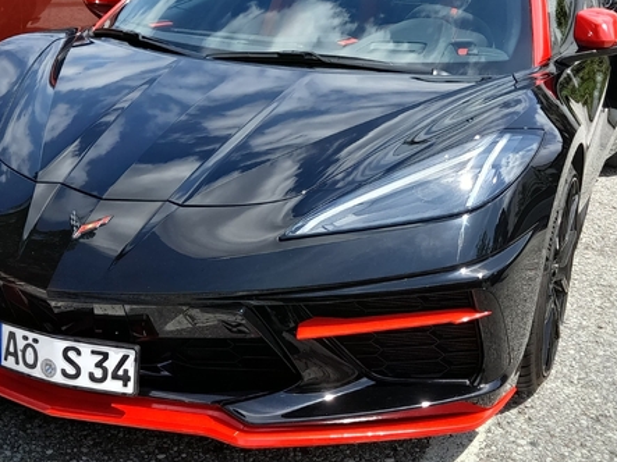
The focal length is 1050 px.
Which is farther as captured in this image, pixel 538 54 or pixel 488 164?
pixel 538 54

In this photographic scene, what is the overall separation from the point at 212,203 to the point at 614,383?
1456mm

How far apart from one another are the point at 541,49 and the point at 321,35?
696 mm

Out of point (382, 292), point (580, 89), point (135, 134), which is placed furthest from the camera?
point (580, 89)

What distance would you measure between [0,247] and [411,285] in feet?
3.20

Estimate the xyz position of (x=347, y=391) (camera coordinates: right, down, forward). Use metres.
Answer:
(0.09, 0.38, 2.46)

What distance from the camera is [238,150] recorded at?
2.72 metres

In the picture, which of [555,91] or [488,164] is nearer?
[488,164]

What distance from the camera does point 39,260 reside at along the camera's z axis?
242cm

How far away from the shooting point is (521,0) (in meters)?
3.46

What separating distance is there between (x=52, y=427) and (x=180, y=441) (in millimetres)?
348

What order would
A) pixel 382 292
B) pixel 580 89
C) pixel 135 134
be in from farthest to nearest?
pixel 580 89 > pixel 135 134 > pixel 382 292

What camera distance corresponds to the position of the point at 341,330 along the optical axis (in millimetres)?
2364

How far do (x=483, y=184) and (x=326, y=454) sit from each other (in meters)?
0.81

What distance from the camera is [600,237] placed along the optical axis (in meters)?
4.51

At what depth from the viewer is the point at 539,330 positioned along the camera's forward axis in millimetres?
2863

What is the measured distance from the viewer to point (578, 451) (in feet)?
9.31

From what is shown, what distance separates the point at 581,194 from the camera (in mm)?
3435

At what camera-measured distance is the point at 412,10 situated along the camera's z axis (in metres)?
3.44

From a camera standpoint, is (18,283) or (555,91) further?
(555,91)

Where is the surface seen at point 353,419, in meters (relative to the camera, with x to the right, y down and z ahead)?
(0.10, 0.44, 2.46)

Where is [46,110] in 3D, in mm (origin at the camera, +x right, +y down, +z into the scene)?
(-750, -345, 2981)

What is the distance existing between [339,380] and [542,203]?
68 centimetres
